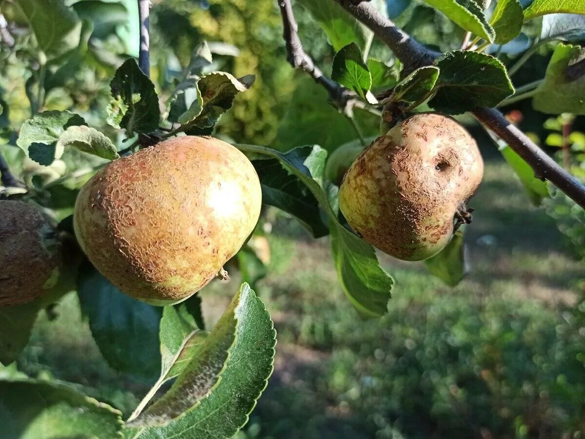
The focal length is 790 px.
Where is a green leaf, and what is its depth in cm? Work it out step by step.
Position in the image: (347, 246)
Edge pixels: (289, 151), (384, 313)
Size in the image = sqrt((384 - 289)**2 + (313 - 151)**2) = 188 px
Actual size ~ 7.3 cm
Depth = focal length * actual size / size in the image = 790 * 7.3 / 188 = 30.7 cm
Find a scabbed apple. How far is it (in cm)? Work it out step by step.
Position in the image: (168, 217)
Edge pixels: (89, 259), (254, 171)
Size in the image = sqrt((254 - 89)**2 + (259 - 171)**2) = 187 px
Actual size ~ 6.1 cm
Depth = focal length * actual size / size in the image = 790 * 6.1 / 187 = 25.8 cm
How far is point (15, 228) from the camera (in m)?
0.295
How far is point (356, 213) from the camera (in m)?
0.279
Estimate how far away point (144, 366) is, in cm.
31.7
